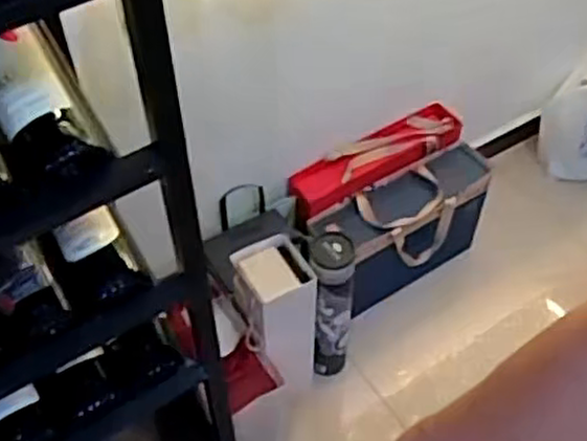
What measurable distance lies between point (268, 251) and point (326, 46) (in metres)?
0.449

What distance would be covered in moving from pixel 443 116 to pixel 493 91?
1.366ft

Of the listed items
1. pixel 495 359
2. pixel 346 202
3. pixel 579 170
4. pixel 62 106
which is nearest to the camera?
pixel 62 106

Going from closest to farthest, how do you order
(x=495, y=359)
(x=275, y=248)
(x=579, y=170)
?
(x=275, y=248), (x=579, y=170), (x=495, y=359)

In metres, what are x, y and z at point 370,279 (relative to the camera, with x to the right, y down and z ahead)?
(0.161, 0.122, 1.563)

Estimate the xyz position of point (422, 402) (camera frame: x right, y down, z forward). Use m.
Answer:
(0.433, 0.612, 2.530)

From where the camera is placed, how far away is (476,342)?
2.765 m

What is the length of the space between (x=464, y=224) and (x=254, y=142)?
0.477 metres

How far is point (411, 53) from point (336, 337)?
0.619 m

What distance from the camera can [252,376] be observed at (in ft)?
4.246

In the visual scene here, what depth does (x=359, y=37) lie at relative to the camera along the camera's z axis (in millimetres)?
1466

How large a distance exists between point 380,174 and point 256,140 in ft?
0.957

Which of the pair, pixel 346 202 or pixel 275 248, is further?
pixel 346 202

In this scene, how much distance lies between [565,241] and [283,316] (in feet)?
3.194

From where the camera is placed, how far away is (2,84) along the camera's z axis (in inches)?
25.02

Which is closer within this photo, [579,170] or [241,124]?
[241,124]

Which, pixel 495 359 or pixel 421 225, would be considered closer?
pixel 421 225

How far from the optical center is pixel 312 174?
143.6 cm

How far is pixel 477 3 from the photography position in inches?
61.83

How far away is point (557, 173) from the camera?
1.908 m

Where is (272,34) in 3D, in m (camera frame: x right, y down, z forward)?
(-0.037, -0.328, 1.331)

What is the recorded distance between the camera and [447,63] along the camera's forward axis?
1.686 metres

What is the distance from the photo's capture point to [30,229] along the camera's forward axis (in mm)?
661
